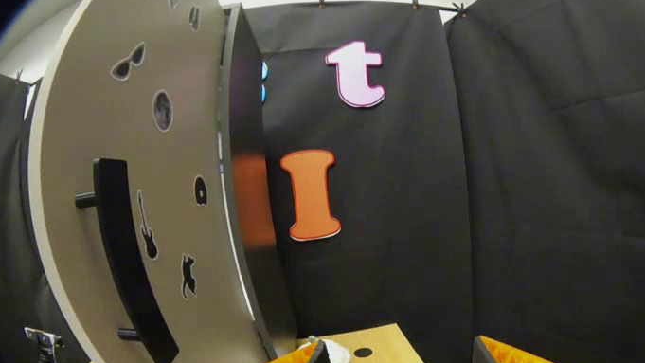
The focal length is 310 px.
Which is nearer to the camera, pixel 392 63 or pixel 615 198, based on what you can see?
pixel 615 198

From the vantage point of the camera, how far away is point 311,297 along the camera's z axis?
860 mm

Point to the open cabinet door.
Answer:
[167, 171]

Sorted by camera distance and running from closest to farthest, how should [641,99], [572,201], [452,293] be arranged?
[641,99] → [572,201] → [452,293]

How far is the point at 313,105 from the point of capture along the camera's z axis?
87.0 centimetres

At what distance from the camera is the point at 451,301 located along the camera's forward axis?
847 millimetres

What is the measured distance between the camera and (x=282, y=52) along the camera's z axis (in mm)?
870

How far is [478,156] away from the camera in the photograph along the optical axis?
82.6 cm

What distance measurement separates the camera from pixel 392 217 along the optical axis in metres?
0.862

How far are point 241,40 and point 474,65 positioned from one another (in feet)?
2.328

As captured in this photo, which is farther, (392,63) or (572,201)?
(392,63)

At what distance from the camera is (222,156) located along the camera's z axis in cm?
40.7

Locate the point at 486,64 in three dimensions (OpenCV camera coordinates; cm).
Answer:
(47.0, -42.1, 75.8)

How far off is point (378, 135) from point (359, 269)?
0.458m

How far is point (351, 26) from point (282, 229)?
763 millimetres

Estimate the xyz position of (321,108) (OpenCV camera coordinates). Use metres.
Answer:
(-0.010, -0.243, 0.870)

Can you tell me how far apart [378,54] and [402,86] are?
14.7 cm

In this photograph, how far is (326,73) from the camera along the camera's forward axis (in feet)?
2.862
